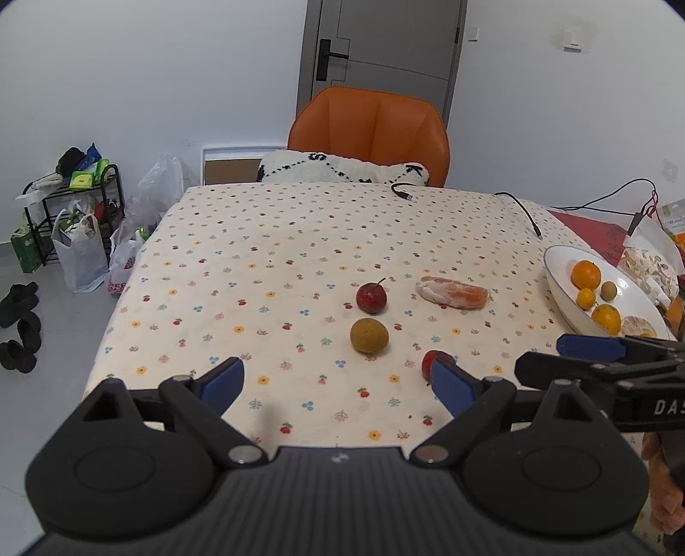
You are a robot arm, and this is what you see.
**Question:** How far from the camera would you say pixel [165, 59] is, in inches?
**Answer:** About 43.2 in.

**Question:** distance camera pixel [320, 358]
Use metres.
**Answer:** About 0.220 m.

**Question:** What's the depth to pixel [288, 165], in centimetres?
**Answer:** About 81.1 cm.

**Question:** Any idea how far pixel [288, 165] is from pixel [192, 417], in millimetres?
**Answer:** About 828 mm.

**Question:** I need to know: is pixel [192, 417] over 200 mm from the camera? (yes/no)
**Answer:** No.

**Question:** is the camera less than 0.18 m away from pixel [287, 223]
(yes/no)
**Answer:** No.

